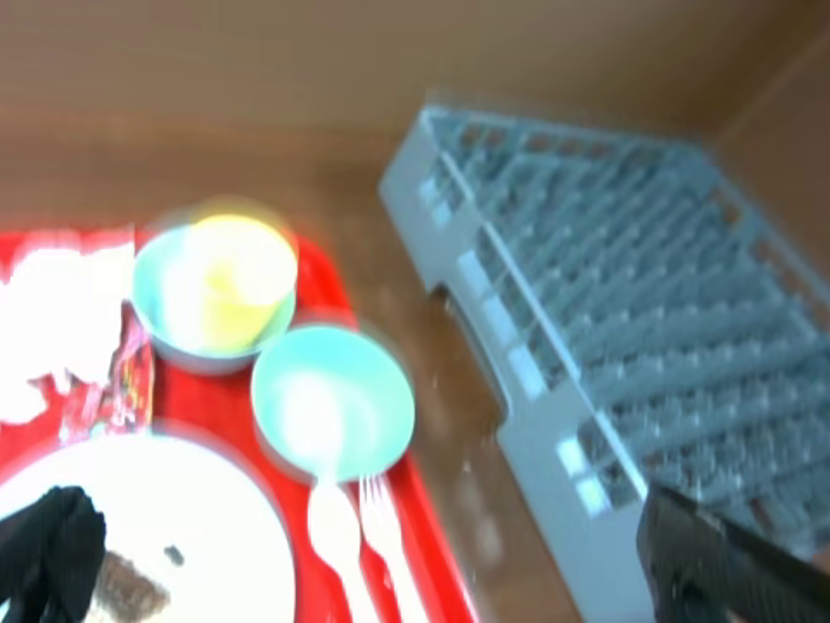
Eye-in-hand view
1. In the left-right direction, how far is the white napkin at pixel x=33, y=322 from the fingers in cm?
22 centimeters left
2. How much more forward travel do the fingers need to be level with the white napkin at pixel x=33, y=322 in cm?
26 centimeters
